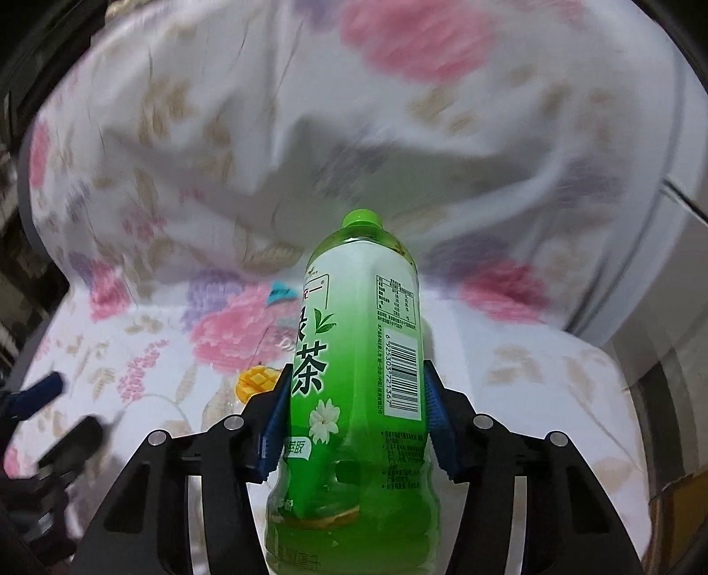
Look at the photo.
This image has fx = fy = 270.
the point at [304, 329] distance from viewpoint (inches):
4.4
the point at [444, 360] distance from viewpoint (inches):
7.7
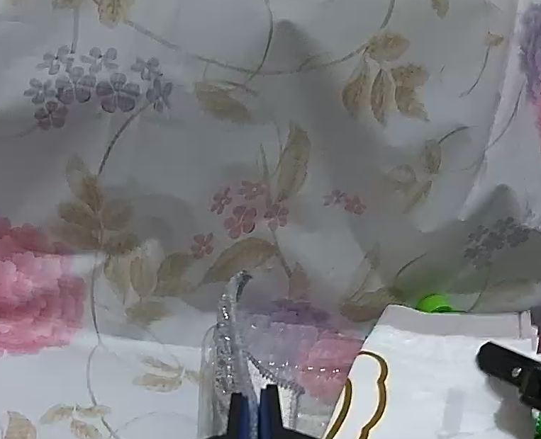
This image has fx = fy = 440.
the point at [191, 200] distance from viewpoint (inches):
9.6
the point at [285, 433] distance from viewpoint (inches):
3.6
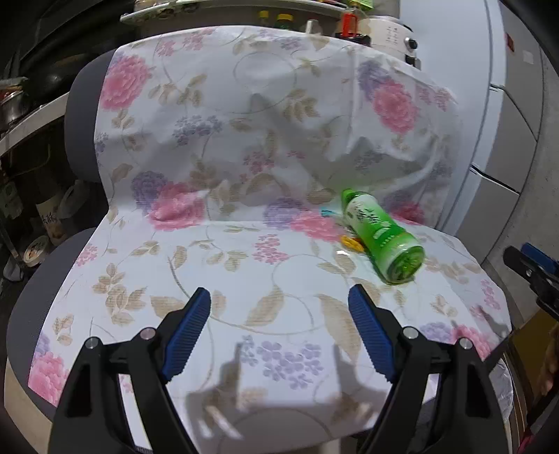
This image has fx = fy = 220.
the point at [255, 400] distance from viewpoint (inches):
5.3
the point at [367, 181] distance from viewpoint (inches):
15.3
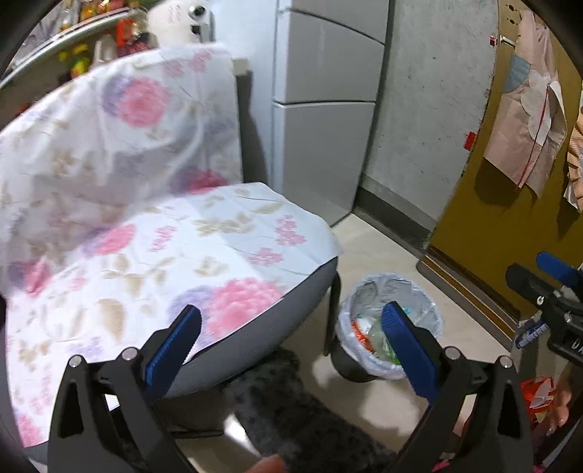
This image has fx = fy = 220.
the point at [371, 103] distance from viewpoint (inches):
28.2
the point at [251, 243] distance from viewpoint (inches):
13.6
